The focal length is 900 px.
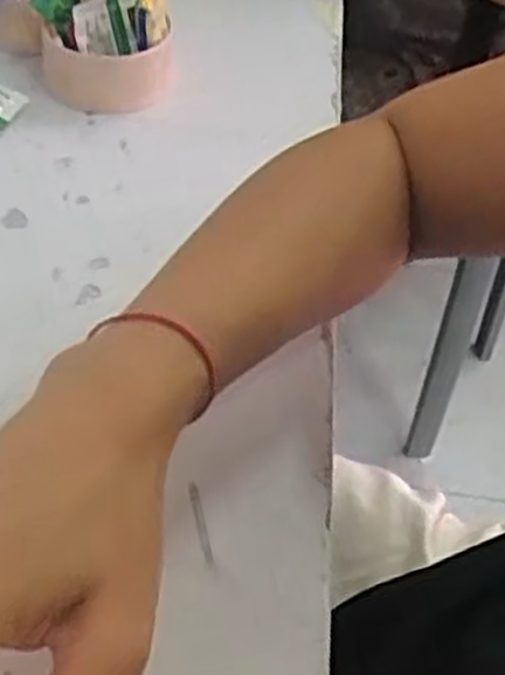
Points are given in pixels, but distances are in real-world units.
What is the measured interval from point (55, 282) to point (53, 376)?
0.579 ft

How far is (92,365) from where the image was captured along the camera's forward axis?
0.284 m

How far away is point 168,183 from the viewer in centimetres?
51.4

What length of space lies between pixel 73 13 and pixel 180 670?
372 mm

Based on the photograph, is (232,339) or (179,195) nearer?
(232,339)

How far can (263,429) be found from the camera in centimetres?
40.9

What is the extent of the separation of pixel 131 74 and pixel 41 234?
133 mm

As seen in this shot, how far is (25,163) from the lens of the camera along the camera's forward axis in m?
0.519

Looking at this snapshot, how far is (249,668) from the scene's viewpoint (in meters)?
0.336

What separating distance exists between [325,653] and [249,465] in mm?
84

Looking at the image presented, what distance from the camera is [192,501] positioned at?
375 millimetres

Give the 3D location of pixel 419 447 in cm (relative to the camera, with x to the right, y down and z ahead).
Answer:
(24.3, 15.9, 136.1)

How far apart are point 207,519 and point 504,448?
1.105 meters

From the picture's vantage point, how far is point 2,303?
0.438 meters

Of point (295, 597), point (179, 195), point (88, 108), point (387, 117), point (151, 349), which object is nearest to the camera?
point (151, 349)

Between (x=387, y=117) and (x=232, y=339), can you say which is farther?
(x=387, y=117)

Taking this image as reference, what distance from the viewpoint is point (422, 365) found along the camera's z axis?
4.357 feet

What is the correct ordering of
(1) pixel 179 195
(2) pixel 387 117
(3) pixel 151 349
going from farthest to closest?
(1) pixel 179 195
(2) pixel 387 117
(3) pixel 151 349

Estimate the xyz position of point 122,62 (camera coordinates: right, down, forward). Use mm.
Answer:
(-79, -167, 531)

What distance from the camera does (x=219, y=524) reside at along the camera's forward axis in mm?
370

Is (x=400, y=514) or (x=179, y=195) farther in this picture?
(x=400, y=514)

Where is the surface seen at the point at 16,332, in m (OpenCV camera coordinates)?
(-0.113, -0.002, 0.424)
